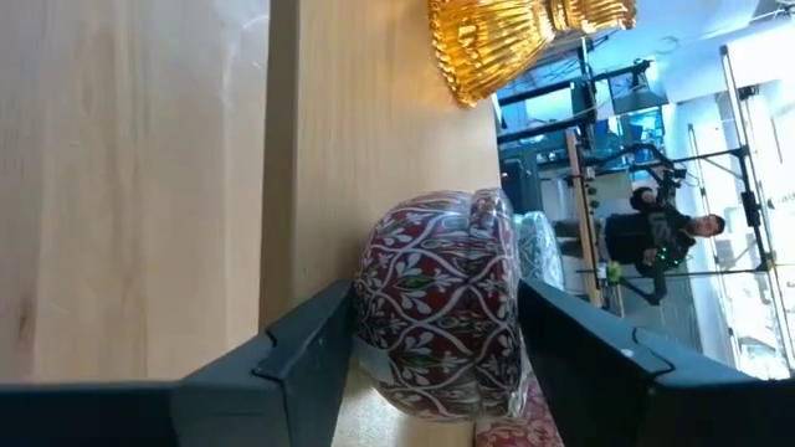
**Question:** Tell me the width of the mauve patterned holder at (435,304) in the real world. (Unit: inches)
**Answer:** 1.4 in.

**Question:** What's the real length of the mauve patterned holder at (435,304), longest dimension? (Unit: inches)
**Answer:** 2.1 in.

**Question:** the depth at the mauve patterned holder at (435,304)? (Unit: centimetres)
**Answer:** 8.7 cm.

